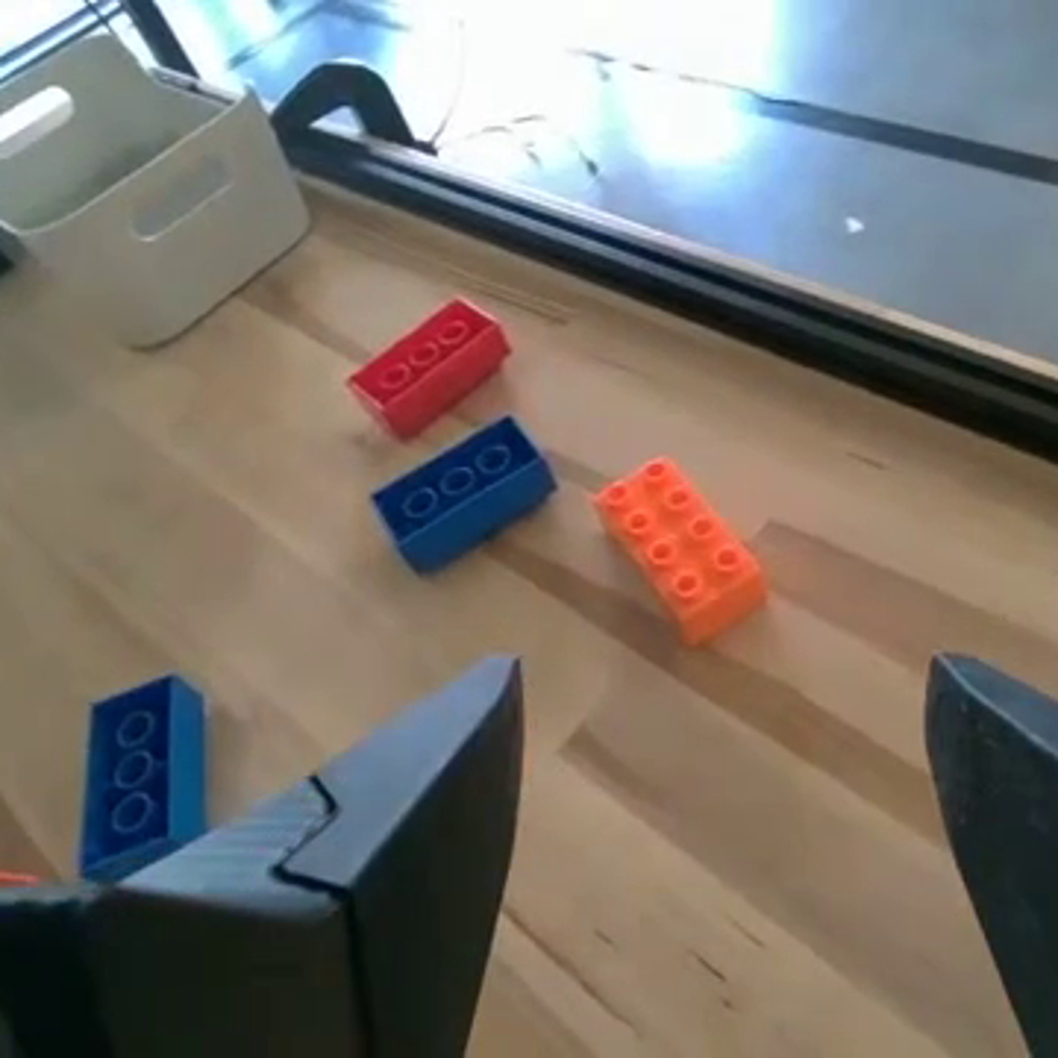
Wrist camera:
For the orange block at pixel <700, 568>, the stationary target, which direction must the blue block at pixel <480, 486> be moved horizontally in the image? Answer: right
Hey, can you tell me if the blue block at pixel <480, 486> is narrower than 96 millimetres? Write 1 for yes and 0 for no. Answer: 1
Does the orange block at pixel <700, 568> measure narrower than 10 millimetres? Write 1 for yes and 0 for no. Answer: 0
